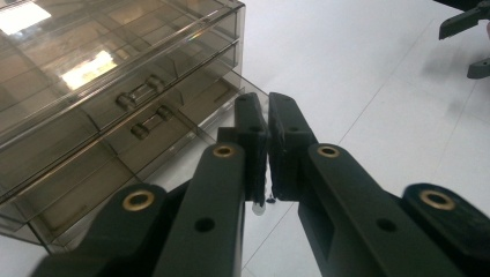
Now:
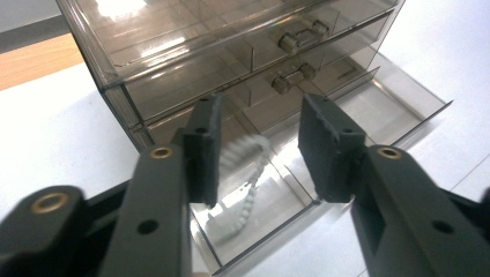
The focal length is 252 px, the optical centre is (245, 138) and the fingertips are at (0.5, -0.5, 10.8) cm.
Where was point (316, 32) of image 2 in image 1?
[152, 86]
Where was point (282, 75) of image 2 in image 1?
[140, 122]
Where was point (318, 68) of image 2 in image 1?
[180, 104]
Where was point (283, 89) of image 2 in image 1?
[141, 135]
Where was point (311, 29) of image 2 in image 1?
[147, 83]
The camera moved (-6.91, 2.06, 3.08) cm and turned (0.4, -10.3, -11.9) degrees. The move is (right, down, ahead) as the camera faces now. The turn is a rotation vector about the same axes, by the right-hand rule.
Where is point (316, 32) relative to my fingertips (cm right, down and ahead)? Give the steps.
In image 1: (152, 86)
Lens distortion: small
Without the rotation = (152, 86) rotated by (-0.4, 10.3, 11.9) degrees = (212, 77)
Disparity in x = 212 - 316 = -104 px
Pixels from centre = 212 - 245 = -33 px
Depth = (focal length * move right - pixels from centre * move ahead) / disparity = (252 * (-6.91) - (-33) * 3.08) / (-104) = (-1741.32 - (-101.64)) / (-104) = -1639.68 / (-104) = 15.8 cm
Right of the camera = (x - centre x) * depth / focal length = (316 - 245) * 15.8 / 252 = 4.5 cm
Down from the camera = (y - centre y) * depth / focal length = (32 - 138) * 15.8 / 252 = -6.6 cm
Offset = (right, down, depth) - fingertips = (4.5, -6.6, 15.8) - (0.5, -0.5, 10.8) = (4.0, -6.1, 5.0) cm
Between the fingers? no
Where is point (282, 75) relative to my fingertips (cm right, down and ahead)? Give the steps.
In image 1: (140, 122)
Lens distortion: small
Without the rotation = (140, 122) rotated by (-0.4, 10.3, 11.9) degrees = (195, 109)
Disparity in x = 195 - 282 = -87 px
Pixels from centre = 195 - 245 = -50 px
Depth = (focal length * move right - pixels from centre * move ahead) / disparity = (252 * (-6.91) - (-50) * 3.08) / (-87) = (-1741.32 - (-154)) / (-87) = -1587.32 / (-87) = 18.2 cm
Right of the camera = (x - centre x) * depth / focal length = (282 - 245) * 18.2 / 252 = 2.7 cm
Down from the camera = (y - centre y) * depth / focal length = (75 - 138) * 18.2 / 252 = -4.5 cm
Offset = (right, down, depth) - fingertips = (2.7, -4.5, 18.2) - (0.5, -0.5, 10.8) = (2.2, -4.0, 7.4) cm
Between the fingers? no
